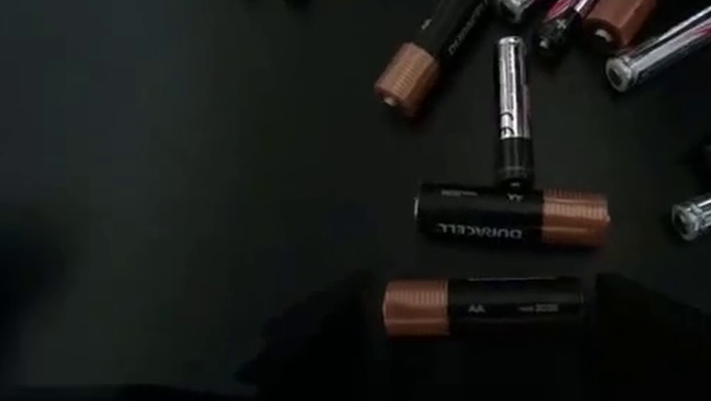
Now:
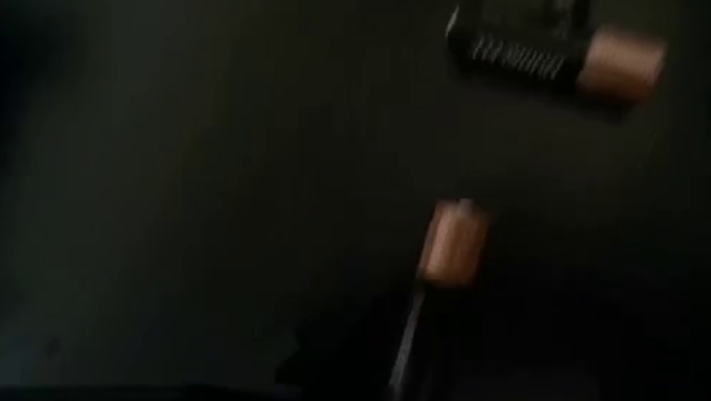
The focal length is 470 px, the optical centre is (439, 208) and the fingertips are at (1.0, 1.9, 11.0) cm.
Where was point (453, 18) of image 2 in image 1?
[416, 204]
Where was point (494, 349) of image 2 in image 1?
out of view
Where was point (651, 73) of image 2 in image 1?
[602, 219]
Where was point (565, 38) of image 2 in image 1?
[520, 202]
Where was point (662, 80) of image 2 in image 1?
[616, 219]
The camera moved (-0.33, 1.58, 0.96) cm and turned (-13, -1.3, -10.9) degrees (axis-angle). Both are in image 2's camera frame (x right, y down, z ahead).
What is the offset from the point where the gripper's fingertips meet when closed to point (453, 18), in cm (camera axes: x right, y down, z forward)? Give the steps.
Same point in image 1: (416, 204)
Lens distortion: small
With the camera's turn undone = (416, 204) rotated by (13, 1.3, 10.9) degrees = (438, 93)
Shift in y = 93 − 18 = 75 px
Pixels from centre = 93 − 208 = -115 px
Depth = (focal length × move down − pixels from centre × move ahead) ÷ shift = (470 × 1.58 − (-115) × 0.96) ÷ 75 = (742.6 − (-110.4)) ÷ 75 = 853 ÷ 75 = 11.4 cm
Right of the camera = (x − centre x) × depth ÷ focal length = (453 − 439) × 11.4 ÷ 470 = 0.3 cm
Down from the camera = (y − centre y) × depth ÷ focal length = (18 − 208) × 11.4 ÷ 470 = -4.6 cm
Offset = (right, down, depth) − fingertips = (0.3, -4.6, 11.4) − (1.0, 1.9, 11.0) = (-0.7, -6.5, 0.4) cm
If I closed now, would that point be between the fingertips? no
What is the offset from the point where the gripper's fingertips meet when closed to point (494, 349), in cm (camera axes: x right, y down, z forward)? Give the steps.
Same point in image 1: out of view, so can't triangulate
Depth ≈ 11.9 cm
Right of the camera = (x − centre x) × depth ÷ focal length = (494 − 439) × 11.9 ÷ 470 = 1.4 cm
Down from the camera = (y − centre y) × depth ÷ focal length = (349 − 208) × 11.9 ÷ 470 = 3.6 cm
Offset = (right, down, depth) − fingertips = (1.4, 3.6, 11.9) − (1.0, 1.9, 11.0) = (0.4, 1.7, 0.9) cm
If I closed now, would that point be between the fingertips? no
